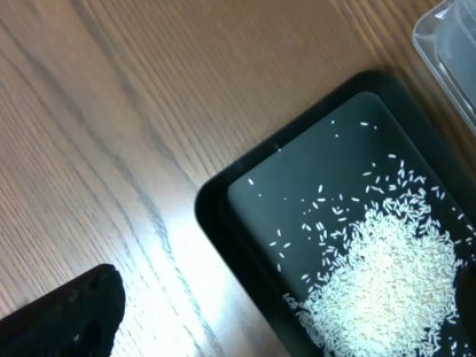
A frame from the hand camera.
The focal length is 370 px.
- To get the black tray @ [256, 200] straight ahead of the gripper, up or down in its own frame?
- down
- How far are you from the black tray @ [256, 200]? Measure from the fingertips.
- about 231 mm
